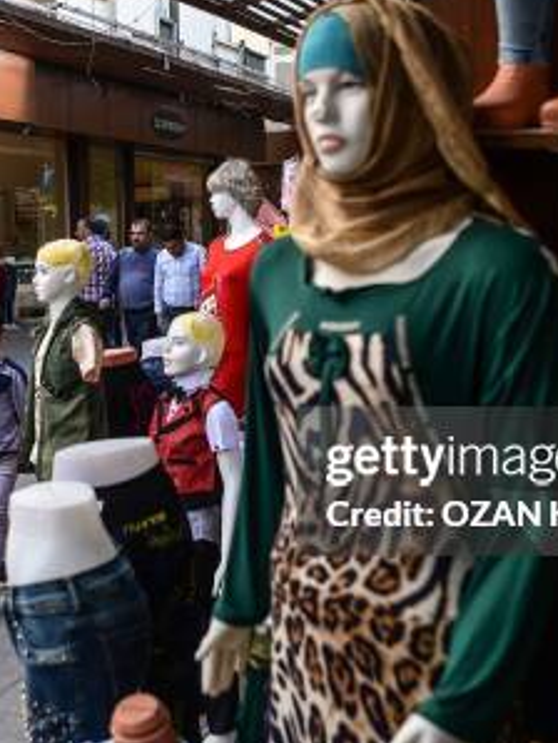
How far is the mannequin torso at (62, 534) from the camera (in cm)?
233.4
